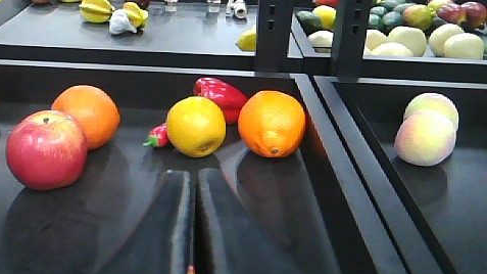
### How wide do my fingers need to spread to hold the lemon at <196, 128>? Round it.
I'd estimate 0.08 meters.

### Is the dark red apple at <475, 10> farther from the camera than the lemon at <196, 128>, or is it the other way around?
I'd go with the dark red apple.

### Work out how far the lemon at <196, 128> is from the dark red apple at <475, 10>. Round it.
The distance is about 1.06 meters.

